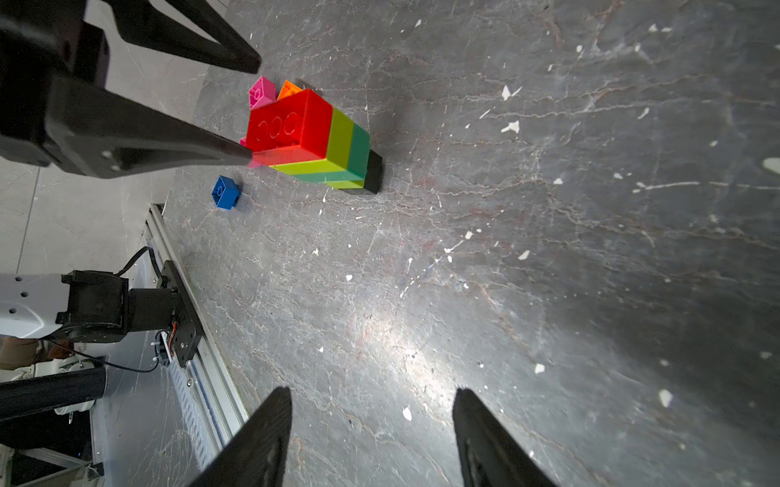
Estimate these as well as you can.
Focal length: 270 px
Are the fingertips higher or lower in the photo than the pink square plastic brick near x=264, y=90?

Lower

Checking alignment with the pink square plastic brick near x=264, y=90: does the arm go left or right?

Left

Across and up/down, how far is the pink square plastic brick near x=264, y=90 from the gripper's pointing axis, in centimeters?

Left by 14.6 centimeters / up by 9.6 centimeters

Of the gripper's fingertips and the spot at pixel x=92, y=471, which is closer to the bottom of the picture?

The spot at pixel x=92, y=471

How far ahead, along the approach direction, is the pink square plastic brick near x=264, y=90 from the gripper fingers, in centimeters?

32.7 centimeters

